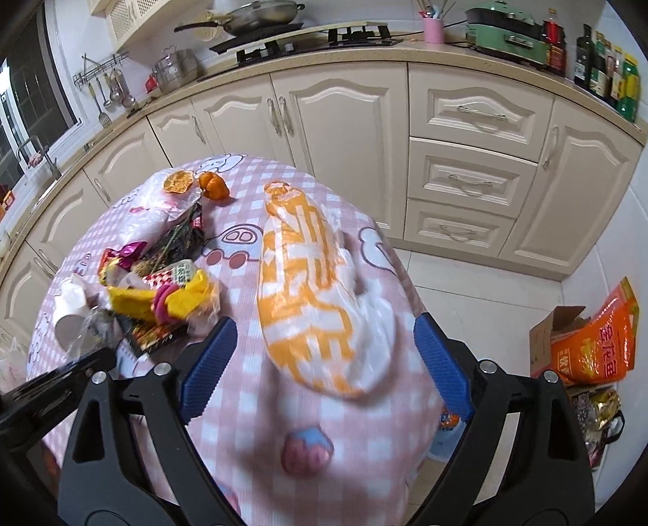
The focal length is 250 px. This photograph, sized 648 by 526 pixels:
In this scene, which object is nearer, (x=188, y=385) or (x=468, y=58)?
(x=188, y=385)

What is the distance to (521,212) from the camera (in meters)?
0.631

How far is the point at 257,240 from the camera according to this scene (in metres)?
0.198

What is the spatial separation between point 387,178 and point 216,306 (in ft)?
2.407

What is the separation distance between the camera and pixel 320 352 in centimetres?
10.1

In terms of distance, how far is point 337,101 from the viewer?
62.2 cm

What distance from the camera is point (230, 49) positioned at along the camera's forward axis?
0.701 metres

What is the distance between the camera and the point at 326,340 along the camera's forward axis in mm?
103

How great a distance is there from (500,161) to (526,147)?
0.315 feet

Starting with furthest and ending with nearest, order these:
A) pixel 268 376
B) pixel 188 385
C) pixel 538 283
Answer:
1. pixel 538 283
2. pixel 268 376
3. pixel 188 385

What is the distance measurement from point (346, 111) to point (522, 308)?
3.175ft

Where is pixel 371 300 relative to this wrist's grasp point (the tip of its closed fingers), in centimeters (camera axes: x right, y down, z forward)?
(2.6, -0.6, 1.7)

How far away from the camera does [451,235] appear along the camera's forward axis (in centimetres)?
84.5

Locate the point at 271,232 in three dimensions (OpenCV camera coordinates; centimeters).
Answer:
(-3.0, -0.9, 13.4)

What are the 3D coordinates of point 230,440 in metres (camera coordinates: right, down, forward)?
(-0.054, 0.107, 0.102)

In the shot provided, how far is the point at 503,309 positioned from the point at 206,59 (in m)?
2.031

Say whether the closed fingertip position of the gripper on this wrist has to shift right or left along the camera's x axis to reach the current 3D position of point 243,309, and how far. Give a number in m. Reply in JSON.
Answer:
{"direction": "left", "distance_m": 0.056}

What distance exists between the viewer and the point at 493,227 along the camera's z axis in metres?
0.730

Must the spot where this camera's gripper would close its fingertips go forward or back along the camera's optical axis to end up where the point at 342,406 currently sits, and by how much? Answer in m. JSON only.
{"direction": "back", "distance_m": 0.020}

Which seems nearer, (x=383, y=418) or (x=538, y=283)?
(x=383, y=418)

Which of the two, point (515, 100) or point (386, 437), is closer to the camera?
point (386, 437)

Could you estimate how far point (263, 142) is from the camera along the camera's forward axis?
834mm

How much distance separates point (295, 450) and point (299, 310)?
0.252 feet

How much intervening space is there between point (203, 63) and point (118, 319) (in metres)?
1.670

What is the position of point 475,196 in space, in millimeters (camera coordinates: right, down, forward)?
(470, -167, 675)

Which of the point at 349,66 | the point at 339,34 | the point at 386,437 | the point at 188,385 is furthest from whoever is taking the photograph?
the point at 339,34

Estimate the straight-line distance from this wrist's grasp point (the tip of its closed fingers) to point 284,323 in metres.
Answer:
0.029
